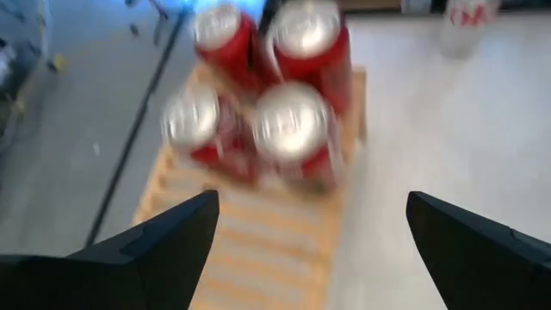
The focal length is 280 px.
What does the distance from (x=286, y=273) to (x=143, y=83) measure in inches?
81.62

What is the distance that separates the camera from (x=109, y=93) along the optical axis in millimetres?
2060

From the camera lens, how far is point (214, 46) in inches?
9.73

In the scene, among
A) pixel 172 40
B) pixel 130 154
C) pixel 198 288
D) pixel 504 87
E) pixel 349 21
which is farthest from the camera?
pixel 172 40

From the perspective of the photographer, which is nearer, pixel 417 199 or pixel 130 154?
pixel 417 199

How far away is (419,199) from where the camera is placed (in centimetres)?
9.6

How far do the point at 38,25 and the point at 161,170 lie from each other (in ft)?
10.355

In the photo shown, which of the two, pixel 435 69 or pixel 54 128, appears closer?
pixel 435 69

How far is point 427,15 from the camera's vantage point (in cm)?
51.9

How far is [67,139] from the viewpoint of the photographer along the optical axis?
202.3 centimetres

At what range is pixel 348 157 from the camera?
0.301 metres

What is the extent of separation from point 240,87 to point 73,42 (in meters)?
2.924

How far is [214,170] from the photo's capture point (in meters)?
0.254

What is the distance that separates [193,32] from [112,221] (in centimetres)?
170.5

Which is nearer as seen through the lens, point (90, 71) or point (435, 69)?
point (435, 69)

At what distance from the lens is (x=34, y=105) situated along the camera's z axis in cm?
230.4

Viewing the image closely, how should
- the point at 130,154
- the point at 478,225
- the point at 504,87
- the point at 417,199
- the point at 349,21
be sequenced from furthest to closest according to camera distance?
the point at 130,154 → the point at 349,21 → the point at 504,87 → the point at 417,199 → the point at 478,225

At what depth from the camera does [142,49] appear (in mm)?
2121

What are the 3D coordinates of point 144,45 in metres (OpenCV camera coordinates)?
(-1.029, -0.870, 2.130)

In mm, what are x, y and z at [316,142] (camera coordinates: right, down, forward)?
(26, -11, 191)

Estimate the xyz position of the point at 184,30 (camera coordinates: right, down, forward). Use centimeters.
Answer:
(-68.7, -94.1, 204.3)

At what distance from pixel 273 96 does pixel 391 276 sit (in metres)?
0.325

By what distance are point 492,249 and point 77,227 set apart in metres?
2.118
